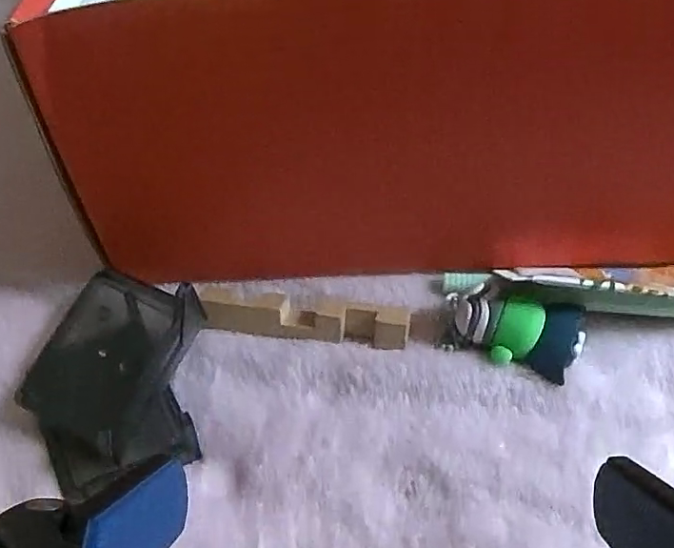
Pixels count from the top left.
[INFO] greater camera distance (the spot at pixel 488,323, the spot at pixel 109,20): The spot at pixel 488,323
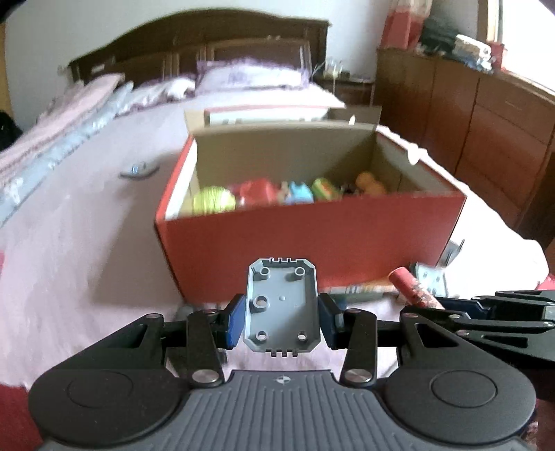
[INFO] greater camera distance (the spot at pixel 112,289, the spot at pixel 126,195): The spot at pixel 126,195
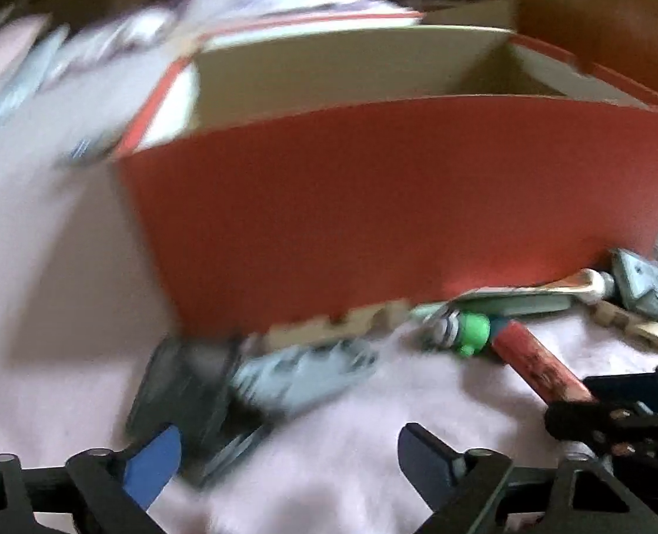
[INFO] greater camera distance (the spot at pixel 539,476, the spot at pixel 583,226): The spot at pixel 583,226
